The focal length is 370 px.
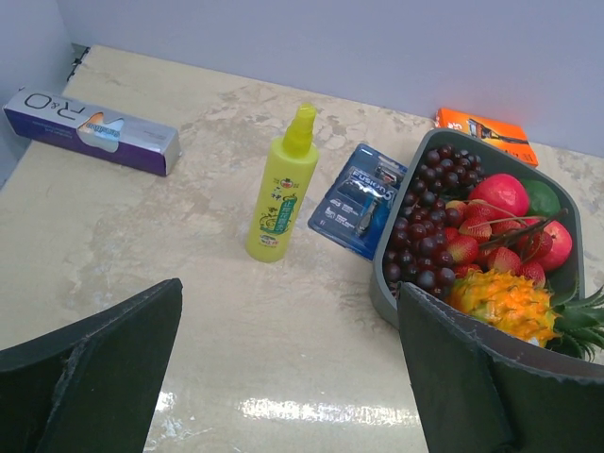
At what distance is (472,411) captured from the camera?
0.266 feet

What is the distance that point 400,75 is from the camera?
616mm

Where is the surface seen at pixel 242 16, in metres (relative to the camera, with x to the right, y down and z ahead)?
(-0.098, -0.315, 0.539)

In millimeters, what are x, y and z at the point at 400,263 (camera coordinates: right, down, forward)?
(109, 40, 431)

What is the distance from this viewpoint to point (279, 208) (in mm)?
353

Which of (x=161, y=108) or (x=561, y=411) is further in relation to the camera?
(x=161, y=108)

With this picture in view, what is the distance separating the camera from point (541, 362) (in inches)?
2.79

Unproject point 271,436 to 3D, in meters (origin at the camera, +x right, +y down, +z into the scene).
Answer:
(-0.034, 0.192, 0.340)

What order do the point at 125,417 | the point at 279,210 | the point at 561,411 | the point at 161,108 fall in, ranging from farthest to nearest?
the point at 161,108 > the point at 279,210 > the point at 125,417 > the point at 561,411

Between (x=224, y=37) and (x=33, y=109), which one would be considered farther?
(x=224, y=37)

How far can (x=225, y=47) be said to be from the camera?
578mm

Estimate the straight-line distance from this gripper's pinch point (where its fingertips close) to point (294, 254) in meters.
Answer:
0.304

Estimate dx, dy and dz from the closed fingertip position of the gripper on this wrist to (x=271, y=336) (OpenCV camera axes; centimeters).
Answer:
(-3.1, 8.9, 24.2)

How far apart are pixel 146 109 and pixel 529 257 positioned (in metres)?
0.549

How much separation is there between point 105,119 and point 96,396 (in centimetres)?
44.0

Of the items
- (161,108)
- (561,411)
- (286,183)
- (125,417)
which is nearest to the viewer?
(561,411)

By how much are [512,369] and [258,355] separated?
339mm

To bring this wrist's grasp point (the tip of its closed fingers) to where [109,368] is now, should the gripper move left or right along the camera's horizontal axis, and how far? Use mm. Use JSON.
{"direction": "left", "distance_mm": 43}

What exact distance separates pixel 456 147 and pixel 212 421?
19.69 inches

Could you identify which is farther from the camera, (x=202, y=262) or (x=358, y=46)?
(x=358, y=46)

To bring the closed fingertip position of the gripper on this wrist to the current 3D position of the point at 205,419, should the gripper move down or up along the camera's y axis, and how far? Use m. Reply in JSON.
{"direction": "down", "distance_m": 0.149}

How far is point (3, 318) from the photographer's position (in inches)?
13.35

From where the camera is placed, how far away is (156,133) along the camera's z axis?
0.448 m

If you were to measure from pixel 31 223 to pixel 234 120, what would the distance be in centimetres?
29.3

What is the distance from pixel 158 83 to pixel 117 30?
0.103m

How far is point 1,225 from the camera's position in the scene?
0.385 meters

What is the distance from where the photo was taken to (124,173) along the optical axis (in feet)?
1.494
